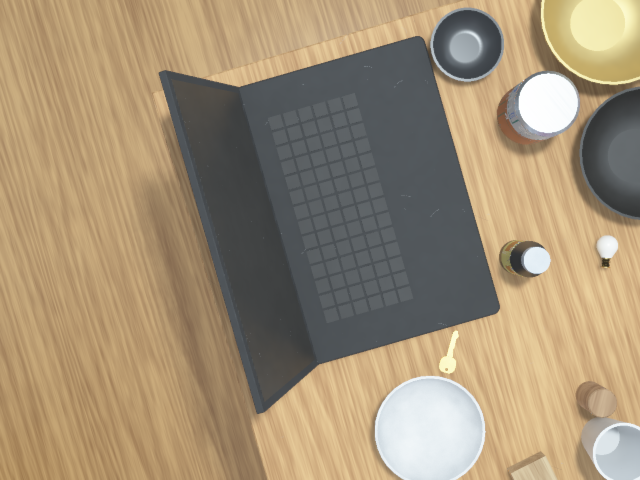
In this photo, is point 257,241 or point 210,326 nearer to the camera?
point 257,241

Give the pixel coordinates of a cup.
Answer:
[613, 448]

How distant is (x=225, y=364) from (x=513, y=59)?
1.085 m

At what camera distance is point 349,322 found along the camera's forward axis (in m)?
1.116

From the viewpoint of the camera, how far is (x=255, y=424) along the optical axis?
3.709 ft

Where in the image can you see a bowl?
(430, 429)

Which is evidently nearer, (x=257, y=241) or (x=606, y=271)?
(x=257, y=241)

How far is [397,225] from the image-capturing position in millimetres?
1115

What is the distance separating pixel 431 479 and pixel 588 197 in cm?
39.8

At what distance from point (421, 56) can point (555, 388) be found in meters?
0.445

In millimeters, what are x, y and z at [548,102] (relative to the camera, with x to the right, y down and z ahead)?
(256, -154, 1014)

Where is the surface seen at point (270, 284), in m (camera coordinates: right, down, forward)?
(-0.056, 0.051, 1.027)

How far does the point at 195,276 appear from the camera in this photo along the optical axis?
1.975 meters

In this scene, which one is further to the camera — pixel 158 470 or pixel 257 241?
pixel 158 470

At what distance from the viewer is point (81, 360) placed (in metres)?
1.978

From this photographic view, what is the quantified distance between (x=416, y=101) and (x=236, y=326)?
38.7 cm

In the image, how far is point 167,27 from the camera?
196.7cm

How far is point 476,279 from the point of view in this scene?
1116mm

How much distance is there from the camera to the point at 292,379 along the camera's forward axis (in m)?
1.013
